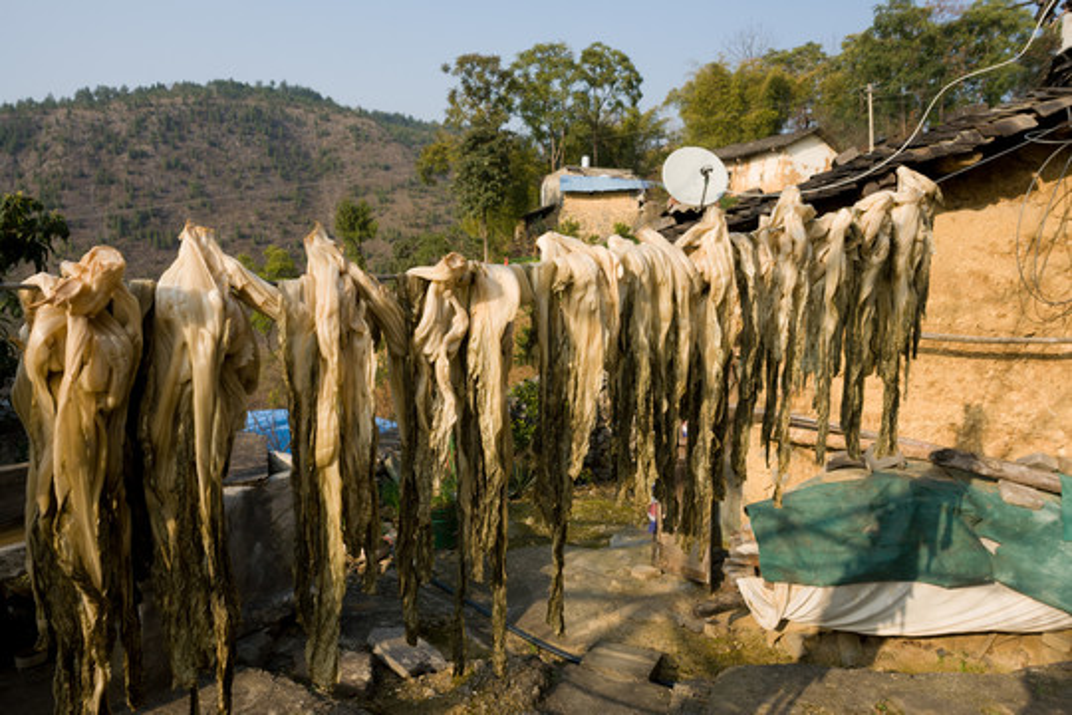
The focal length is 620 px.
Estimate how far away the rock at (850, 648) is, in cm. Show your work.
Edge pixels: (850, 633), (850, 667)
Actual size ~ 36.1 cm
Size in pixels = 667 - 633 = 34 px
Distance from the camera = focal length * actual size / size in pixels = 620 * 36.1 / 34 = 658.3 cm
